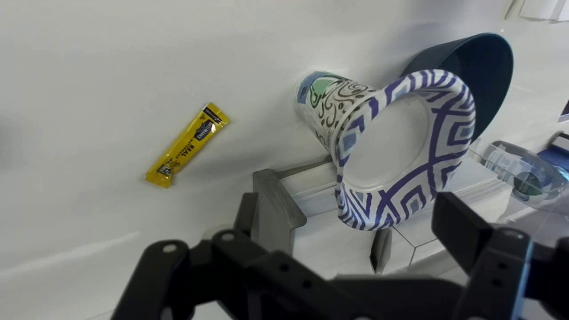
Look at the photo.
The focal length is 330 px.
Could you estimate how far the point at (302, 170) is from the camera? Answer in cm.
44.5 centimeters.
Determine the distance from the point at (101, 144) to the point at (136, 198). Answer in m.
Best guess: 0.075 meters.
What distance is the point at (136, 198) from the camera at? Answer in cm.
36.1 centimeters.
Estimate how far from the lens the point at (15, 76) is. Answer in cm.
About 25.9 centimeters.
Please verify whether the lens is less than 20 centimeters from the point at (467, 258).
yes
